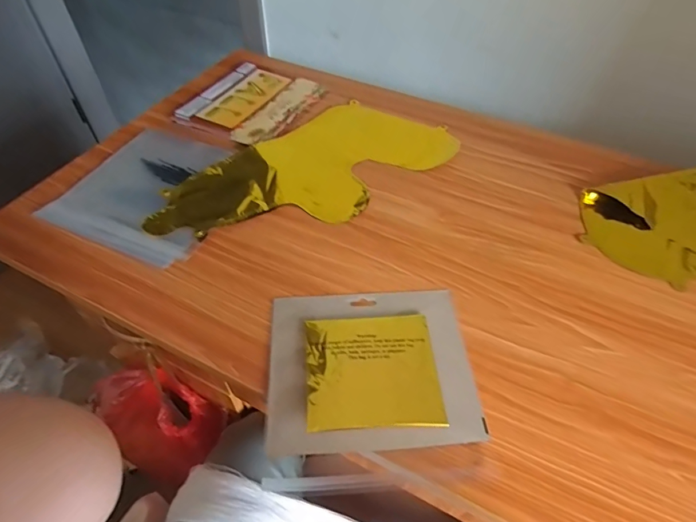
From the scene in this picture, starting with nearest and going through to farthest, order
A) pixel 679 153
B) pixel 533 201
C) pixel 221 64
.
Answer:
1. pixel 533 201
2. pixel 221 64
3. pixel 679 153

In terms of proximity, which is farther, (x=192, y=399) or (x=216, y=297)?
(x=192, y=399)

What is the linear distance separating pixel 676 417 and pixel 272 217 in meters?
0.460

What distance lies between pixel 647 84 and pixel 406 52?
528 mm

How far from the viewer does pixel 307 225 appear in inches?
20.94

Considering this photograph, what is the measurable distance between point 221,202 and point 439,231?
0.945 ft

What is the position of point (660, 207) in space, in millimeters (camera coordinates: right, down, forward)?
(406, -70, 560)

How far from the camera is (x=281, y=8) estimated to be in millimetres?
933

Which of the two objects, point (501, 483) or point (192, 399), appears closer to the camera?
point (501, 483)

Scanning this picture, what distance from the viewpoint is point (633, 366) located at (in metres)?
0.421

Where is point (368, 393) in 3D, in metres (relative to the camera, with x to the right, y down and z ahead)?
(0.018, 0.120, 0.390)

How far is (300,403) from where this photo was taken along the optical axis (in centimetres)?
38.2

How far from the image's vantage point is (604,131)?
99.7 cm

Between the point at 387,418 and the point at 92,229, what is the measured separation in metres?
0.461

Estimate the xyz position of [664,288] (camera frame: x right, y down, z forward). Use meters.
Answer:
(0.354, 0.030, 0.481)

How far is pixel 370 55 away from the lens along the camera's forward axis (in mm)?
1072

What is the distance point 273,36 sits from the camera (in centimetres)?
96.5

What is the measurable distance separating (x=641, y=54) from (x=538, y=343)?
80.5 cm

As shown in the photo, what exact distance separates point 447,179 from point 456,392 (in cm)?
30.4

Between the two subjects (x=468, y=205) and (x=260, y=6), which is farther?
(x=260, y=6)

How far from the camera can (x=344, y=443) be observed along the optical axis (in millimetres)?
369

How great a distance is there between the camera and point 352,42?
105.1 centimetres

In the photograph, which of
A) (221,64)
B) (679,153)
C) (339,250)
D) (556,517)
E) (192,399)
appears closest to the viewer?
(556,517)
